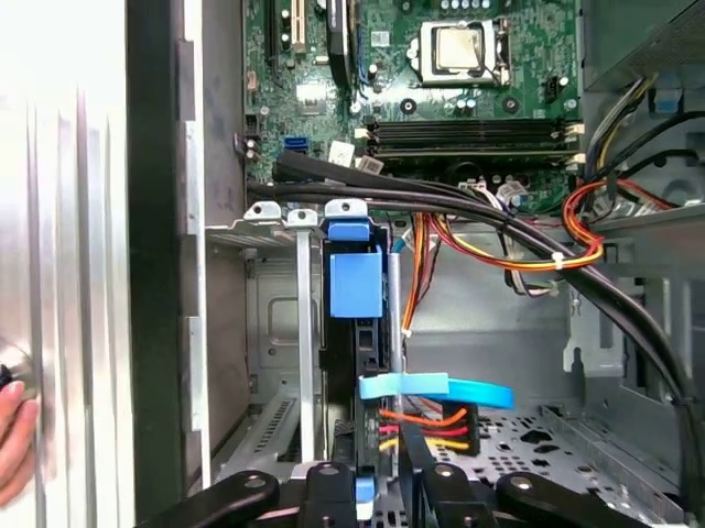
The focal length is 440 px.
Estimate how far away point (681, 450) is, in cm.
19.6
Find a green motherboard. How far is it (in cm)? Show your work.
Position in the image: (294, 99)
Opposite edges: (246, 90), (578, 84)
Apparent size = √((578 − 246)² + (90 − 84)²) = 332 px
True size ≈ 24.3 cm
Distance from the camera = focal length × true size / apparent size = 440 × 24.3 / 332 = 32.2 cm
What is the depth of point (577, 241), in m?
0.268
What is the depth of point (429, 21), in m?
0.314
